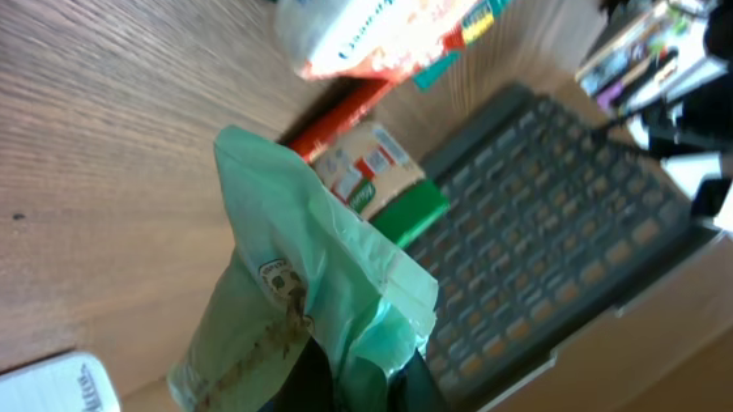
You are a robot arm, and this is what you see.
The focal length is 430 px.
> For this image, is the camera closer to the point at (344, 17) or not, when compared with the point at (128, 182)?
yes
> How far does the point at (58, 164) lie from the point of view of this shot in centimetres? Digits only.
14
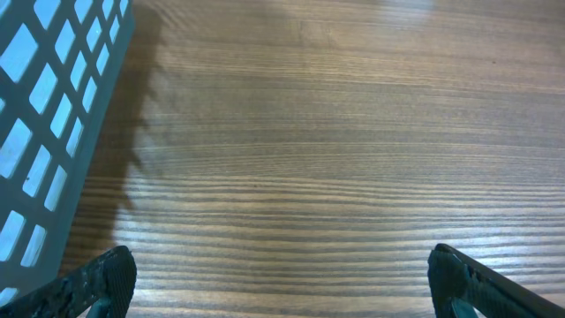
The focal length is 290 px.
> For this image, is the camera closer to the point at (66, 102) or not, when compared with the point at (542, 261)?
yes
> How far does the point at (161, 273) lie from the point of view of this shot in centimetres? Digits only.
20
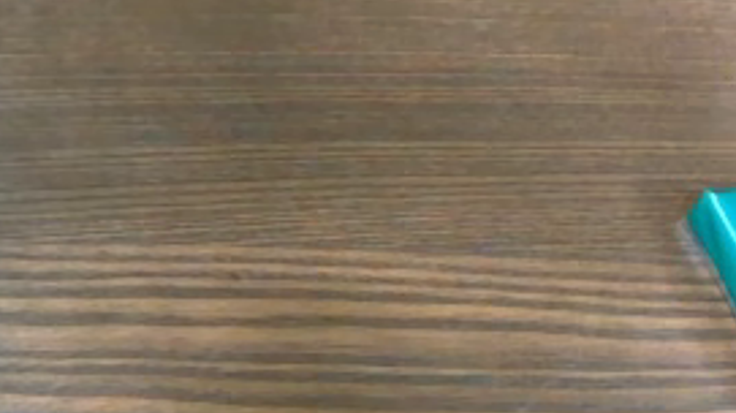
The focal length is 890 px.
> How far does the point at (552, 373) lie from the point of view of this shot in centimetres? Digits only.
24
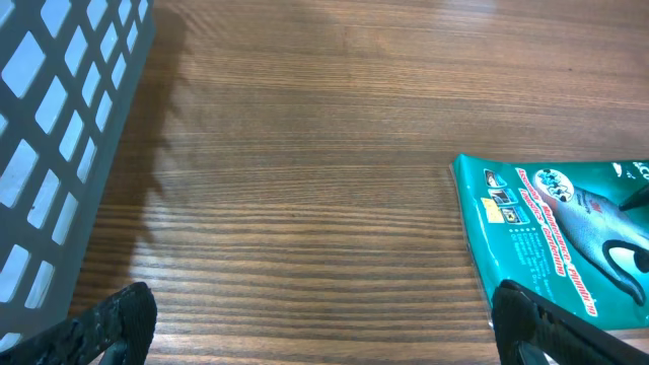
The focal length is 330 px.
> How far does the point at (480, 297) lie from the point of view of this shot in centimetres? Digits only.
23
